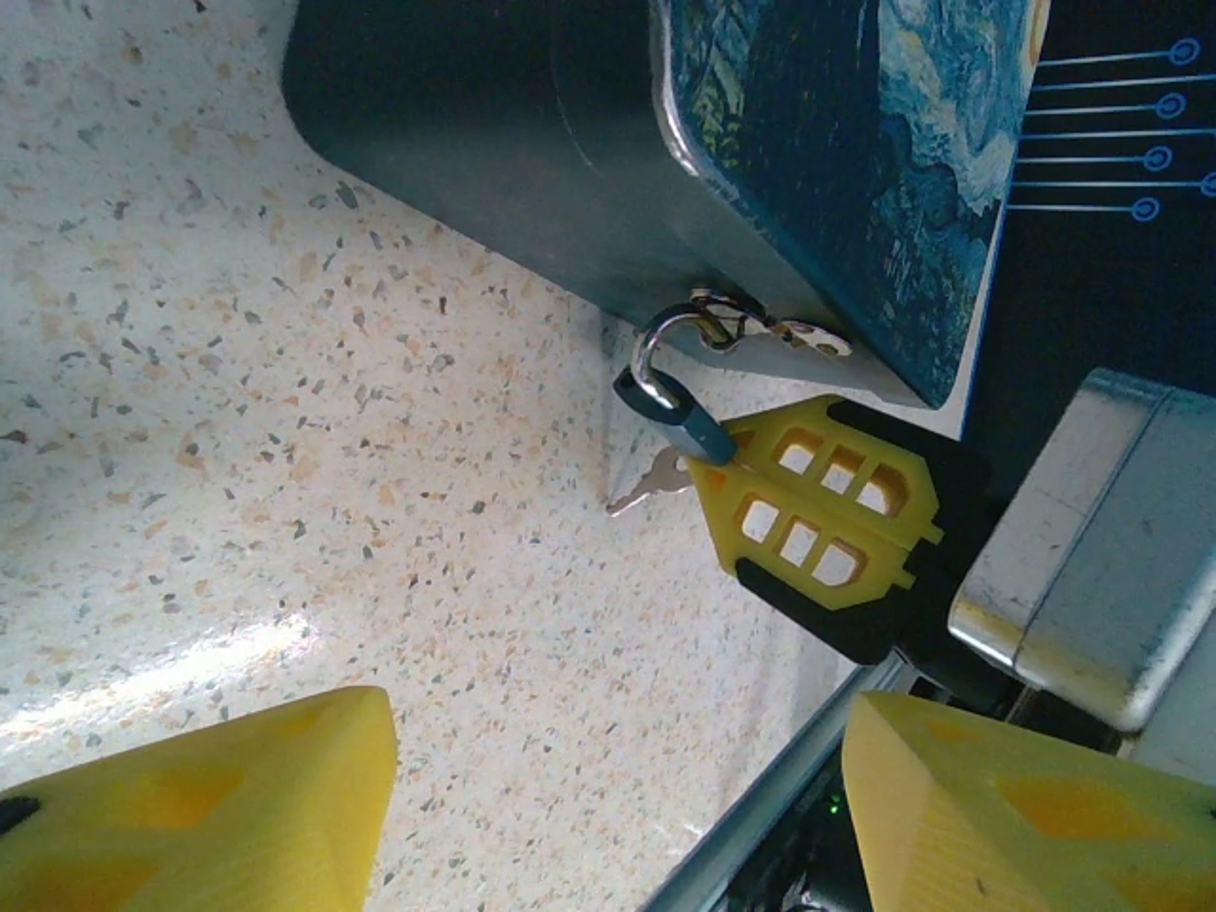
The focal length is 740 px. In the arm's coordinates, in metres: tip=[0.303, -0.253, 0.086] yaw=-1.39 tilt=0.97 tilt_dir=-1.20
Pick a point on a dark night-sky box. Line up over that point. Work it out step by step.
Dark night-sky box: at (836, 171)
Going straight down, the gripper lands at: (281, 568)
Offset right in the image ≈ 0.052 m
Offset up in the image ≈ 0.068 m
Image right, in the arm's axes = (cos(yaw), sin(yaw)) = (cos(-1.39), sin(-1.39)) = (0.180, -0.984)
Image up, in the arm's axes = (-sin(yaw), cos(yaw)) = (0.984, 0.180)
Move = offset right × image right + offset up × image up = 0.052 × (0.180, -0.984) + 0.068 × (0.984, 0.180) = (0.076, -0.039) m
Target = tip + move = (0.303, -0.253) + (0.076, -0.039) = (0.379, -0.292) m
Distance to move = √(0.076² + (-0.039)²) = 0.085 m
Lined up before the move (within 0.02 m)? 0.085 ≥ 0.02, so no
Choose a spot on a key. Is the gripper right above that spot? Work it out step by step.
Key: at (645, 494)
Going straight down, the gripper lands at: (281, 568)
Offset right in the image ≈ 0.114 m
Offset up in the image ≈ -0.020 m (measured in the arm's xy plane; from this camera angle, the point appears above the landing spot)
Image right, in the arm's axes = (cos(yaw), sin(yaw)) = (cos(-1.39), sin(-1.39)) = (0.180, -0.984)
Image up, in the arm's axes = (-sin(yaw), cos(yaw)) = (0.984, 0.180)
Move = offset right × image right + offset up × image up = 0.114 × (0.180, -0.984) + (-0.020) × (0.984, 0.180) = (0.001, -0.116) m
Target = tip + move = (0.303, -0.253) + (0.001, -0.116) = (0.304, -0.369) m
Distance to move = √(0.001² + (-0.116)²) = 0.116 m
Lined up (within 0.02 m)? 0.116 ≥ 0.02, so no
